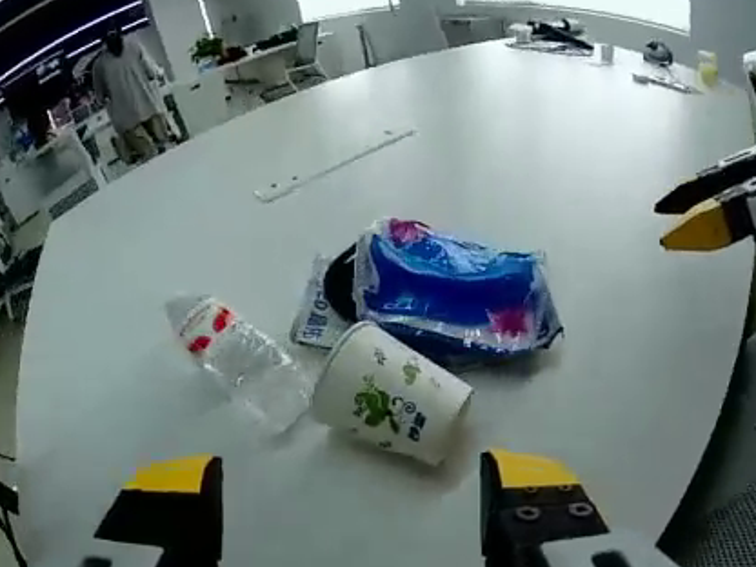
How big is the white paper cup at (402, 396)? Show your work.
True span: about 8.3 cm
Edge pixels: (326, 364), (458, 421)
Apparent span = sqrt((458 - 326)^2 + (421 - 364)^2) = 144 px
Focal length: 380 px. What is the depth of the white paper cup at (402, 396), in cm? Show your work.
Distance = focal length * true span / apparent span = 380 * 8.3 / 144 = 21.9 cm
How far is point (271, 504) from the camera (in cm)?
22.3
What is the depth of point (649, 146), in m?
0.471
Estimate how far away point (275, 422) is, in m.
0.270
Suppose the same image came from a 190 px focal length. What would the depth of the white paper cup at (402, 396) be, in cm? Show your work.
Distance = focal length * true span / apparent span = 190 * 8.3 / 144 = 11.0 cm
